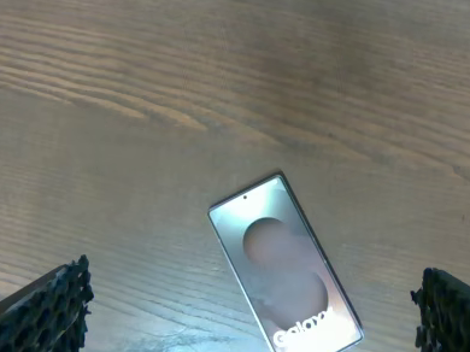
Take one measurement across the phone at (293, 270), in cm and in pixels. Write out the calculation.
Actual size: about 8.0 cm
Edges: (244, 295), (324, 255)
Apparent size = sqrt((324 - 244)^2 + (295 - 255)^2) = 89 px
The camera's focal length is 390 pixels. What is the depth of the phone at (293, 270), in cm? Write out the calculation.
Depth = focal length * actual size / apparent size = 390 * 8.0 / 89 = 35.1 cm
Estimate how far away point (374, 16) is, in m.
0.408
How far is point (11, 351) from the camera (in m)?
0.066
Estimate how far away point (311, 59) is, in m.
0.399
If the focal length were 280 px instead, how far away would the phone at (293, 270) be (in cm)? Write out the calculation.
Depth = focal length * actual size / apparent size = 280 * 8.0 / 89 = 25.2 cm
